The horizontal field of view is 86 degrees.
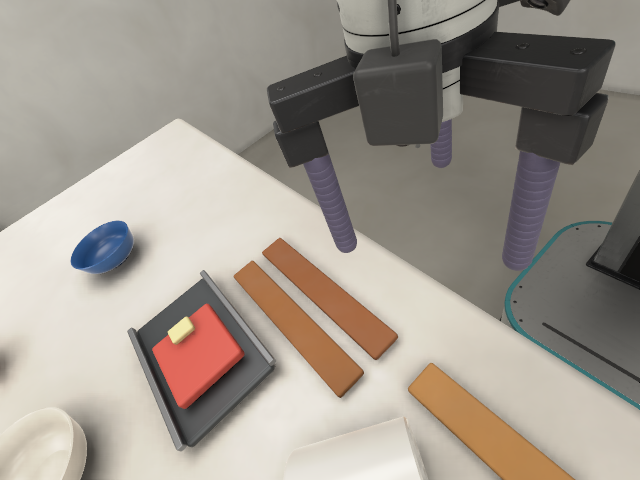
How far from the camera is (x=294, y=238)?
0.485 m

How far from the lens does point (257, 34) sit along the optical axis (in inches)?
85.80

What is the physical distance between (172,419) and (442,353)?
27.5cm

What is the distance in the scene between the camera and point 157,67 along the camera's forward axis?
1.921 meters

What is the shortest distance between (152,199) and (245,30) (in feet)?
6.265

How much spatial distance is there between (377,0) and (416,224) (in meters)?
1.526

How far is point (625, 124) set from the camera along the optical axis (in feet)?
5.296

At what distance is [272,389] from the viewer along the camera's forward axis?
35.4 cm

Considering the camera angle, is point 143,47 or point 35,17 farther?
point 143,47

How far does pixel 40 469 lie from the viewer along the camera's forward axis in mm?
364

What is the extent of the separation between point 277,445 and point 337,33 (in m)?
2.817

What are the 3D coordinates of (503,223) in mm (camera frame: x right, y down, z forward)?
(787, -71, 1462)

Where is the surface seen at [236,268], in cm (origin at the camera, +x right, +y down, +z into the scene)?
(-11.8, 4.0, 48.0)

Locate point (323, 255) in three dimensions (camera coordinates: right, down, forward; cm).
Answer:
(0.5, 2.0, 44.9)

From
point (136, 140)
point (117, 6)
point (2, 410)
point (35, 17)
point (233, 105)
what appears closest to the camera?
point (2, 410)

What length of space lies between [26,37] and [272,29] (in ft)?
4.289

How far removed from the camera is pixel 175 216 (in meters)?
0.606

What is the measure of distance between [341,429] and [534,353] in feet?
0.614

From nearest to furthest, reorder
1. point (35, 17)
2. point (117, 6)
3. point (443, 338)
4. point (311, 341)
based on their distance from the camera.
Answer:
point (443, 338) < point (311, 341) < point (35, 17) < point (117, 6)

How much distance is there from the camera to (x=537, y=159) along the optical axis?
0.151 metres

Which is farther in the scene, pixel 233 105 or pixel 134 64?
pixel 233 105

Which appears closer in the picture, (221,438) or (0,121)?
(221,438)

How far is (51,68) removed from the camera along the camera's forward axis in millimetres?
1649
